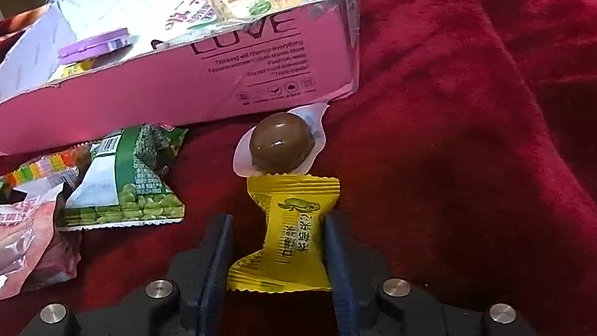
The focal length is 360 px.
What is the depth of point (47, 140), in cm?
19.7
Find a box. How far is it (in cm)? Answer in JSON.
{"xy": [296, 57], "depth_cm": 14.8}
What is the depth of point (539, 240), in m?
0.071
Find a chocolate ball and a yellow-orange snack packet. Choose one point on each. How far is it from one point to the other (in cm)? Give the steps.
Chocolate ball: at (280, 141), depth ≈ 14.3 cm
Yellow-orange snack packet: at (293, 201), depth ≈ 12.0 cm
Offset across the image ≈ 2.0 cm
Depth offset = 14.3 − 12.0 = 2.3 cm
Distance = √(offset across the image² + depth offset²) = √(2.0² + 2.3²) = 3.0 cm
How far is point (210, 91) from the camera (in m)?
0.161
